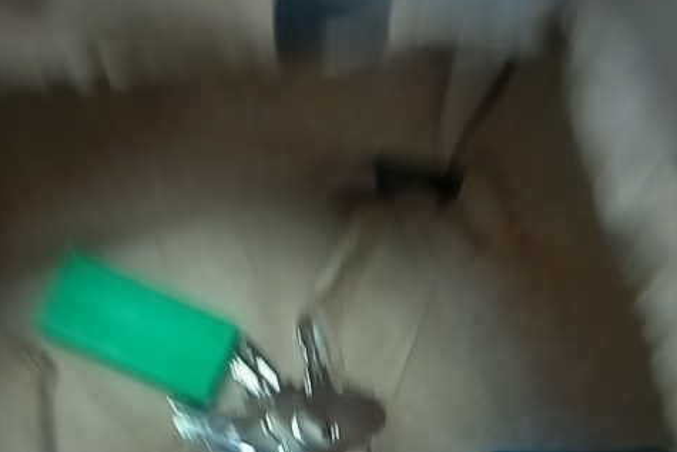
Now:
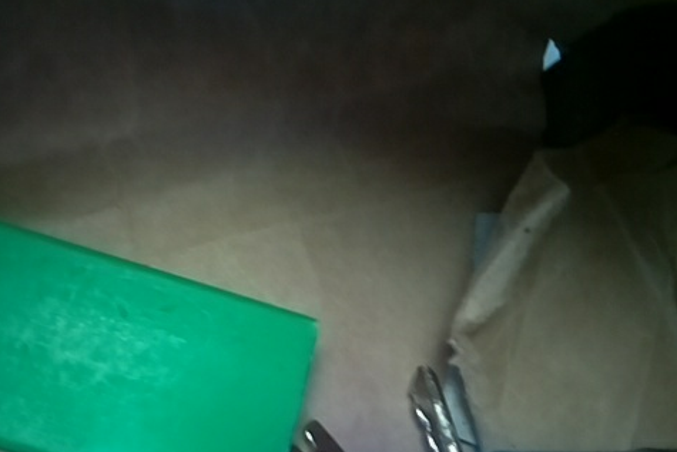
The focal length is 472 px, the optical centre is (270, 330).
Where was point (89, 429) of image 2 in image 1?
[155, 344]
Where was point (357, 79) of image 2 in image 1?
[272, 170]
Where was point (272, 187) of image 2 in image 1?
[230, 229]
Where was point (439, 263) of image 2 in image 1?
[315, 264]
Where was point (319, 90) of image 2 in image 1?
[252, 178]
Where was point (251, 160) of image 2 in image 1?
[219, 216]
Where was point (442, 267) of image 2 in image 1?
[317, 266]
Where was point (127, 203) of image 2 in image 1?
[160, 241]
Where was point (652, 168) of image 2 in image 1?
[427, 212]
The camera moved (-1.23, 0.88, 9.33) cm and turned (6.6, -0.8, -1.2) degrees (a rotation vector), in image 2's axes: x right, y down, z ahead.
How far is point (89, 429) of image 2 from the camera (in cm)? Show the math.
In image 1: (155, 344)
Lens distortion: small
Corrected for the turn = (155, 344) rotated by (-6.6, 0.8, 1.2) degrees = (160, 396)
Disparity in x = 160 − 89 = 71 px
Pixels from centre = 160 − 270 = -110 px
Depth = (focal length × move right − pixels from centre × move ahead) / disparity = (472 × (-1.23) − (-110) × 9.33) / 71 = (-580.56 − (-1026.3)) / 71 = 445.74 / 71 = 6.3 cm
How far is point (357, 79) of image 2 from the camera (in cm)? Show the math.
In image 1: (272, 170)
Lens distortion: too large to triangulate
Depth by eye ≈ 8.8 cm
